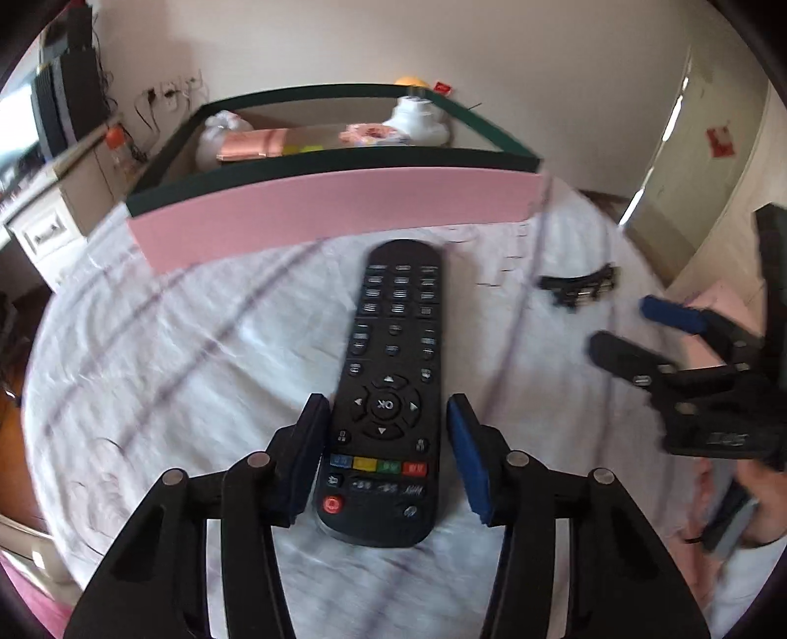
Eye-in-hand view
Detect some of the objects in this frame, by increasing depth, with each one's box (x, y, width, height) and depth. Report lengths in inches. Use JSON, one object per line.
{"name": "pink box", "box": [128, 167, 422, 106], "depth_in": 6.1}
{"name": "black hair claw clip", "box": [539, 263, 80, 49], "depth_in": 6.4}
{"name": "white plastic bag", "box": [195, 111, 59, 61], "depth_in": 7.4}
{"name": "white plastic bottle", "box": [384, 96, 65, 50], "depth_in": 9.5}

